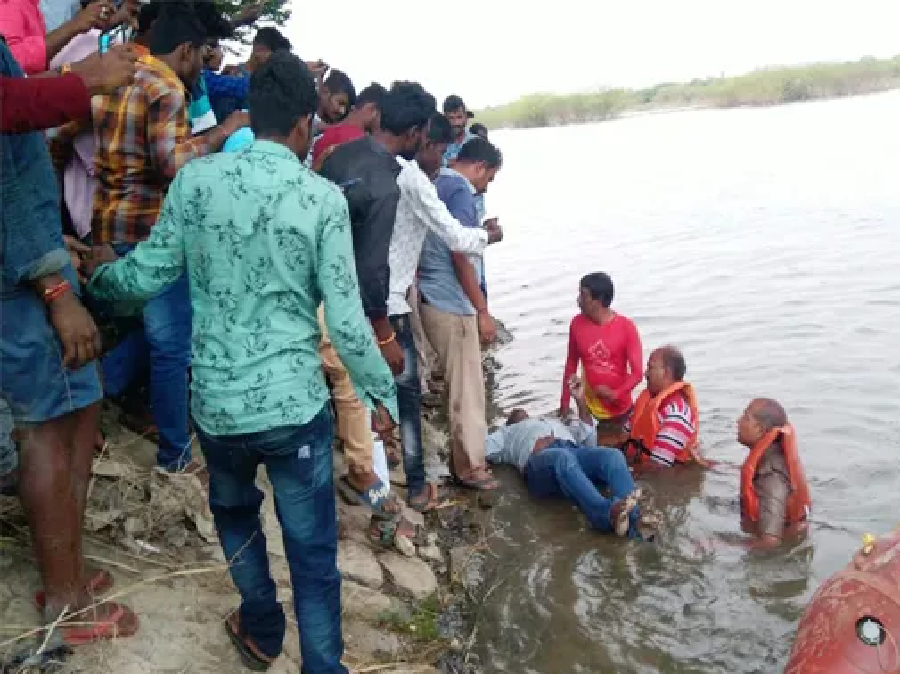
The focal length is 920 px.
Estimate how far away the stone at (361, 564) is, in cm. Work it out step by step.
Opposite edges: (340, 541), (382, 585)
Physical span ≈ 27.8 cm
Apparent span = √((382 - 340)² + (585 - 541)²) = 61 px
Distance from the camera = focal length · physical span / apparent span = 920 · 27.8 / 61 = 419.3 cm
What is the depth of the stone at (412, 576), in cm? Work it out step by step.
Opposite edges: (378, 558), (437, 588)
Physical span ≈ 31.9 cm
Apparent span = √((437 - 378)² + (588 - 558)²) = 66 px
Distance from the camera = focal length · physical span / apparent span = 920 · 31.9 / 66 = 444.7 cm
